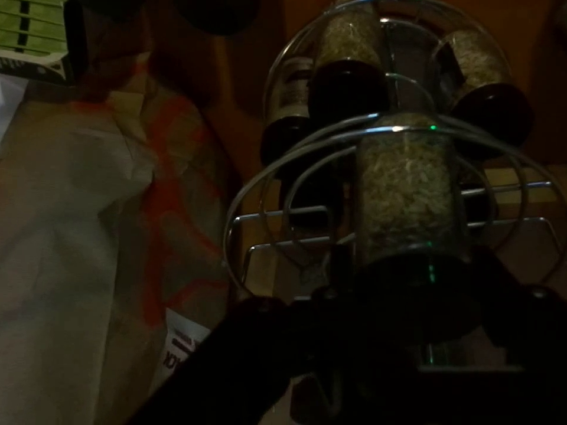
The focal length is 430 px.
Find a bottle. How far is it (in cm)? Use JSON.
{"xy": [348, 83], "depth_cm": 23.0}
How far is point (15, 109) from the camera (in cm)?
32.7
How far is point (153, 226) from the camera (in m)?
0.262
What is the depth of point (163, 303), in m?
0.246
